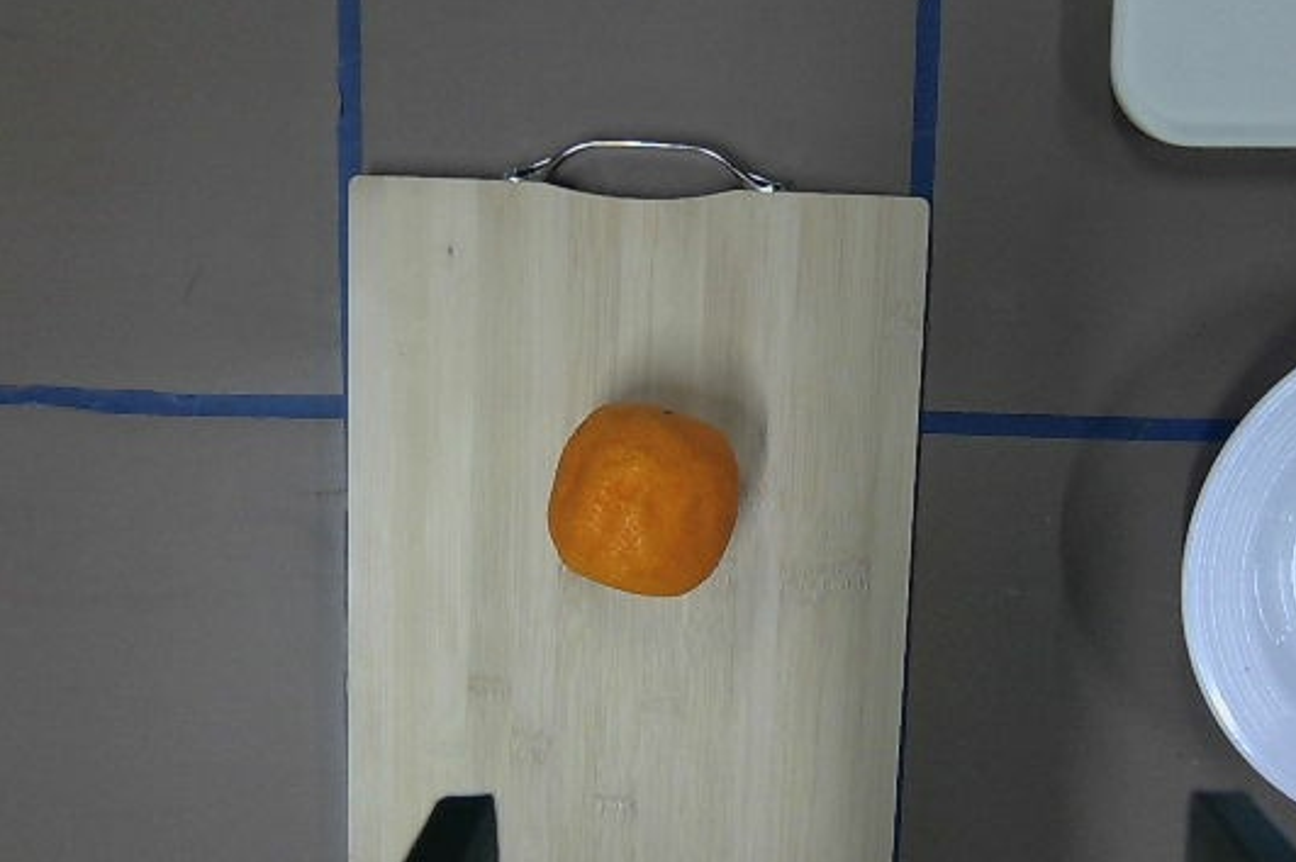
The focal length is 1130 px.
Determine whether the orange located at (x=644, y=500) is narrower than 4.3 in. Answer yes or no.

yes

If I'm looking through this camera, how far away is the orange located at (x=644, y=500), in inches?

16.2 in

